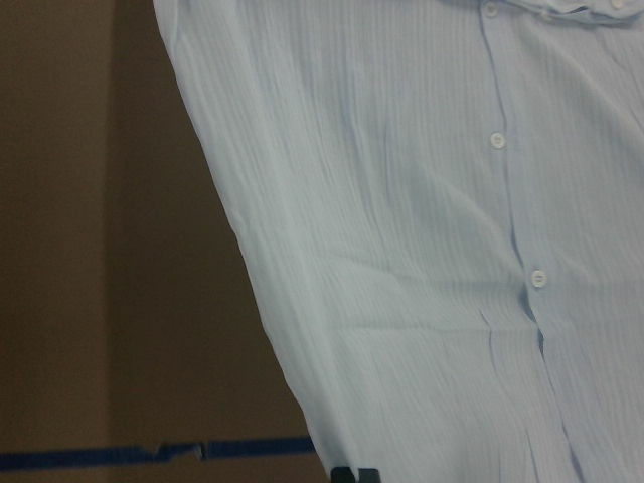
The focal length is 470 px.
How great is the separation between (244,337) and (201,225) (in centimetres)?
7.8

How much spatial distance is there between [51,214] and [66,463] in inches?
5.83

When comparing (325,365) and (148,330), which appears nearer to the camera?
(325,365)

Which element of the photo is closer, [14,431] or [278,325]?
[278,325]

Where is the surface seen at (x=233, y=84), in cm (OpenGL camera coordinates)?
(-4.6, 8.3, -24.2)

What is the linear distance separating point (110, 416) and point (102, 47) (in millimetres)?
236

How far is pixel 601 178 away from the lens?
1.197ft

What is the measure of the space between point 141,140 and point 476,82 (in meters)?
0.241

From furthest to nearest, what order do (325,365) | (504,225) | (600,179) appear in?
(600,179) > (504,225) > (325,365)

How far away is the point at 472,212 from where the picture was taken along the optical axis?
0.328 metres

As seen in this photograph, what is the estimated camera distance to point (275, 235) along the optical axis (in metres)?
0.214

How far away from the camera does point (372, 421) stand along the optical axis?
226 millimetres

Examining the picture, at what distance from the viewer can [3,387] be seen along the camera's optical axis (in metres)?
0.269

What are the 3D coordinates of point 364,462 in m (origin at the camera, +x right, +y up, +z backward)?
(0.017, -0.086, -0.185)

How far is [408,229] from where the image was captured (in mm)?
315

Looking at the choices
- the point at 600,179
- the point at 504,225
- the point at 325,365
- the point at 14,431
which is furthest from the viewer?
the point at 600,179

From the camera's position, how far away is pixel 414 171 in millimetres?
322

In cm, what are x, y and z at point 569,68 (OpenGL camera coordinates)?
(19.5, 13.9, -36.9)

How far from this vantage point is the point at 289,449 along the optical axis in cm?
30.4

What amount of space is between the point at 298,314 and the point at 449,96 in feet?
0.735

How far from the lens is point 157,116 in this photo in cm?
31.1

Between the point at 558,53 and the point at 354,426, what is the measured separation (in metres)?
0.333

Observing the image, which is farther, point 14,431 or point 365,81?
point 365,81
